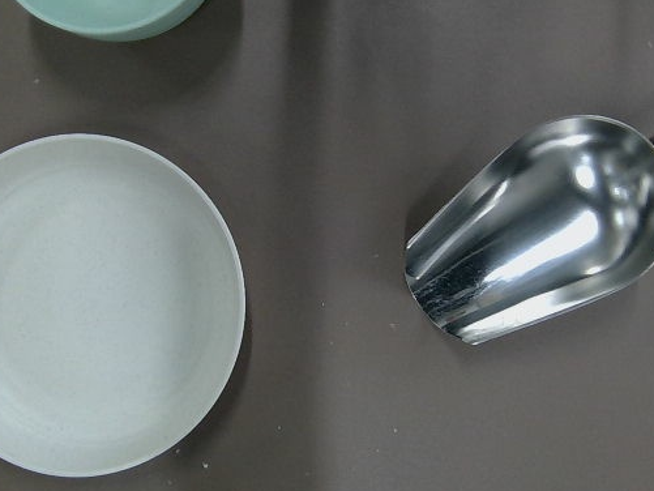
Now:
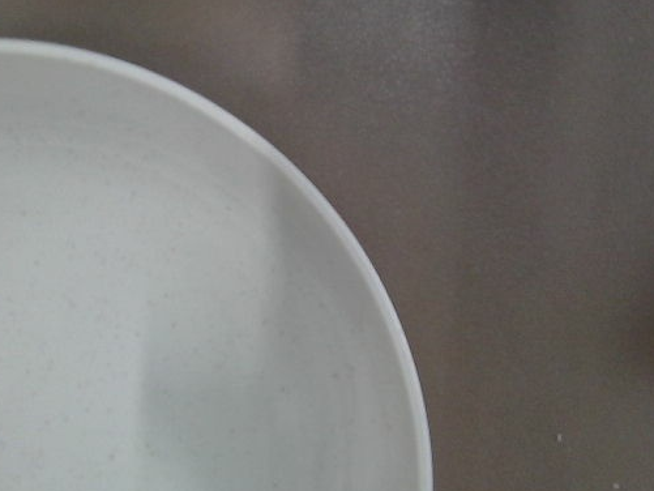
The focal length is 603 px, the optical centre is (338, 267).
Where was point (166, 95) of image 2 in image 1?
[147, 160]
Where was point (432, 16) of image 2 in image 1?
[265, 119]
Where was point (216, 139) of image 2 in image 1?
[169, 178]
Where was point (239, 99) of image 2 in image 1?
[180, 159]
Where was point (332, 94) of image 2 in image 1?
[222, 156]
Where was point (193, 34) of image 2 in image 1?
[159, 129]
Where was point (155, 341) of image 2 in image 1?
[147, 268]
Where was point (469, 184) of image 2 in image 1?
[282, 194]
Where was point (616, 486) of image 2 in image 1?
[347, 323]
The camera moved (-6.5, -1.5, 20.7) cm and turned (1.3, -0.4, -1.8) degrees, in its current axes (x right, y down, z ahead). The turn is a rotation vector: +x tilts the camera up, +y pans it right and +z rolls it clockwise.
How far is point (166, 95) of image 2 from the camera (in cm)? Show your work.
Match in image 1: (147, 160)
Lens distortion: small
Without the rotation = (147, 160) rotated by (-1.3, 0.4, 1.8) degrees = (156, 168)
Disparity in y = 168 - 95 = 73 px
Pixels from centre = 168 - 267 = -99 px
Depth = (focal length * move down - pixels from centre * move ahead) / disparity = (603 * (-1.5) - (-99) * 20.7) / 73 = (-904.5 - (-2049.3)) / 73 = 1144.8 / 73 = 15.7 cm
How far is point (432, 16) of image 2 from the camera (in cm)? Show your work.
Match in image 1: (265, 119)
Lens distortion: small
Without the rotation = (265, 119) rotated by (-1.3, 0.4, 1.8) degrees = (274, 131)
Disparity in x = 274 - 432 = -158 px
Pixels from centre = 274 - 338 = -64 px
Depth = (focal length * move right - pixels from centre * move ahead) / disparity = (603 * (-6.5) - (-64) * 20.7) / (-158) = (-3919.5 - (-1324.8)) / (-158) = -2594.7 / (-158) = 16.4 cm
